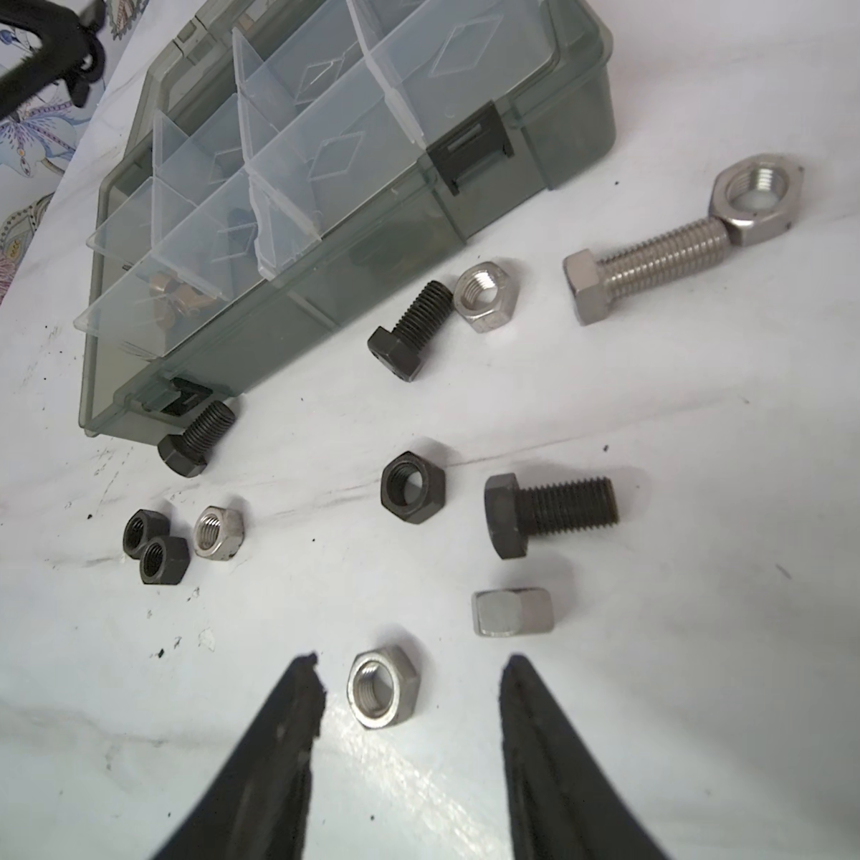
With respect to the gripper tips, the lateral displacement of the silver nut at (382, 687) is 0.6 cm left.
In camera coordinates, the silver nut at (382, 687) has a depth of 18.2 cm.
For the fingers to point right at the silver nut at (382, 687), the wrist-cam view says move down.
